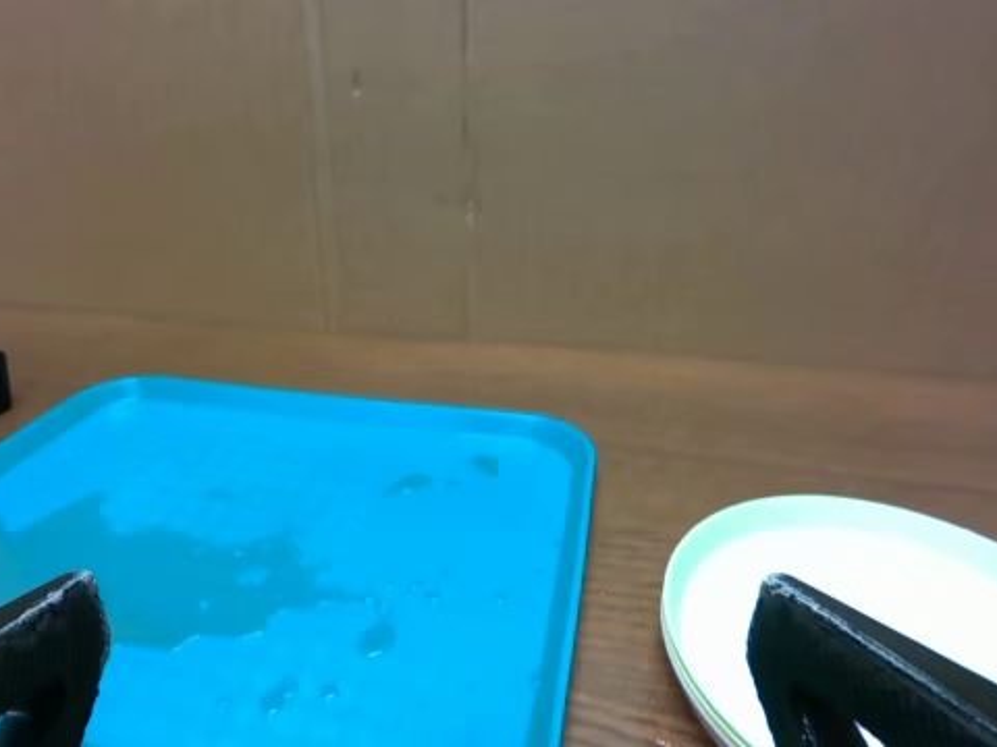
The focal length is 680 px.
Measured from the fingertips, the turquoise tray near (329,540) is 12.2 in away.
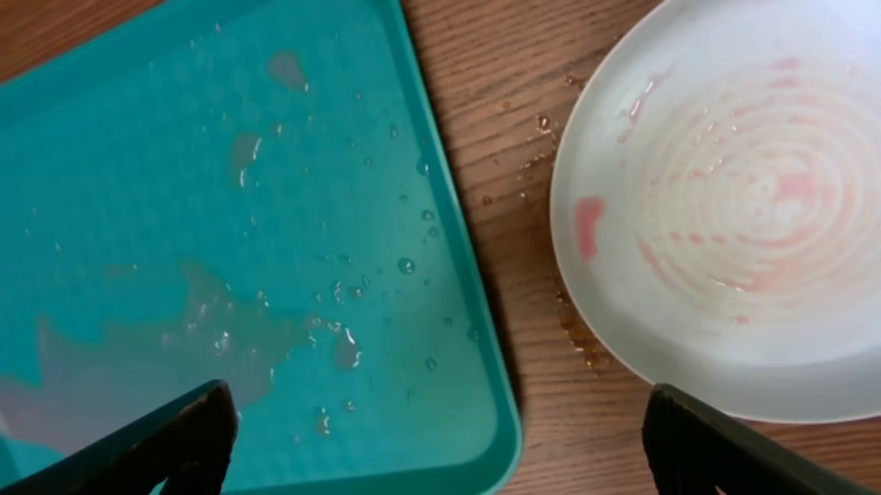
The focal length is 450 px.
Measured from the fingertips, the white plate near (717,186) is 6.6 in away.
